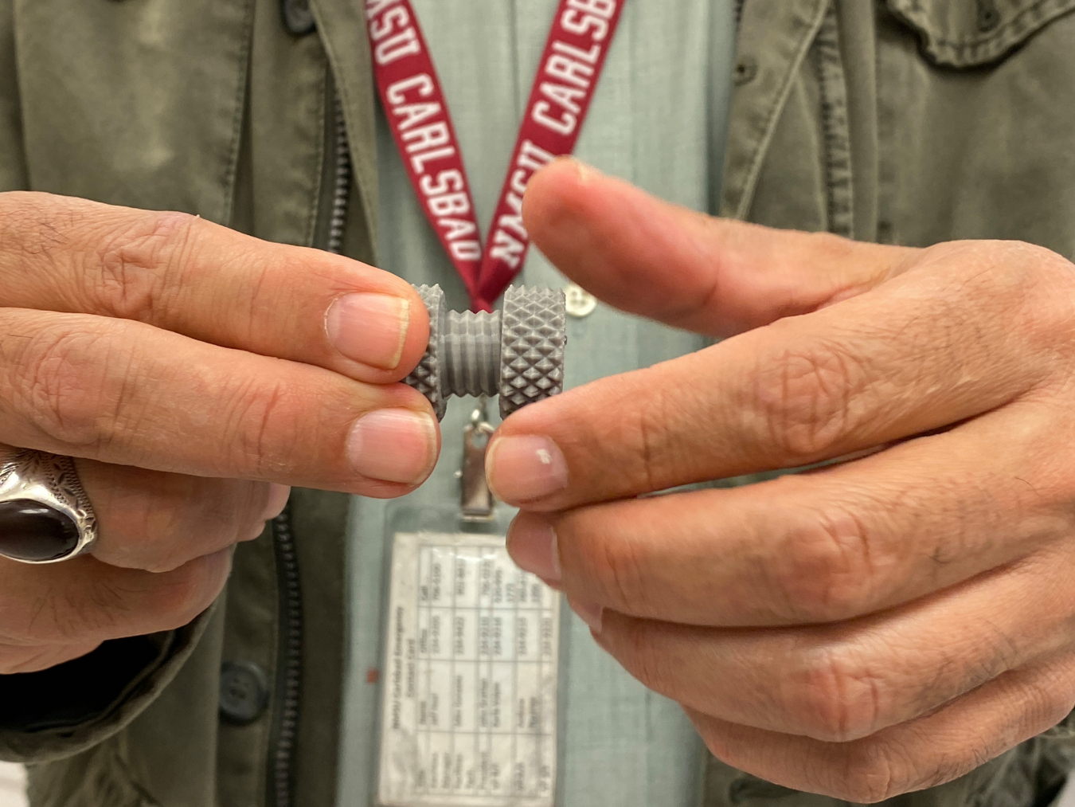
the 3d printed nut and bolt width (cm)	1.9
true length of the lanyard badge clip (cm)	3.4
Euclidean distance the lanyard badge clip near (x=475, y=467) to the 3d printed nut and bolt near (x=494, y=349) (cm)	8.5
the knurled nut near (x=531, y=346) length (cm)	2.1
